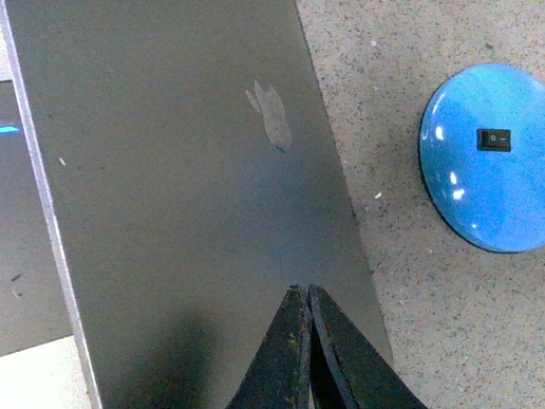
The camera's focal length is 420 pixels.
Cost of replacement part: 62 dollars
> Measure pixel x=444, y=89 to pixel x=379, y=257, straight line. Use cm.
13.2 cm
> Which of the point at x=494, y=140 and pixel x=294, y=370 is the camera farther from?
The point at x=494, y=140
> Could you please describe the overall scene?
A dark, smooth panel with a pale edge on its left side lies across much of the view, beside a speckled grey-beige surface. A shiny blue round object with a small black rectangle on it rests on the speckled surface at the right. The dark tip of what appears to be a gripper points upward from the bottom edge.
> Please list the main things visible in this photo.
A blue round object, a dark flat panel, a speckled surface and a black gripper tip.
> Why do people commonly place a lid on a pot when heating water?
A lid traps heat and steam, which helps the water boil sooner.
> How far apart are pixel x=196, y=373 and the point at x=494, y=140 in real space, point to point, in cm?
26.0 cm
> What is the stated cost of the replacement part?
62 dollars
